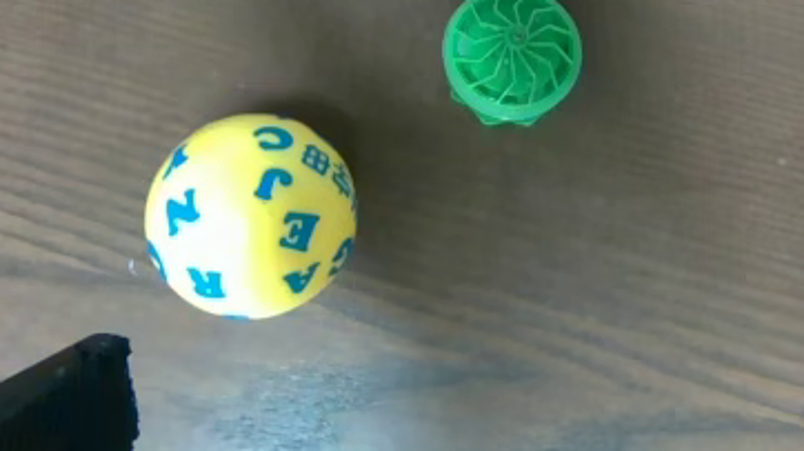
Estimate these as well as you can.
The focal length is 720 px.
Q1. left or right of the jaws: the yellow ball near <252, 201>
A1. Left.

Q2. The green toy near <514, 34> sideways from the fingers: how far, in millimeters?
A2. Right by 17mm.

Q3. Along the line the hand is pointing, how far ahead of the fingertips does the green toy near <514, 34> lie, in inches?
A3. Around 7in.

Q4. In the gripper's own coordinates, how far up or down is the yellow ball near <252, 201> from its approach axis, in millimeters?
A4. Down by 40mm.

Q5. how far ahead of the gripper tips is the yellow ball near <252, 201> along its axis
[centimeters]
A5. Around 11cm.

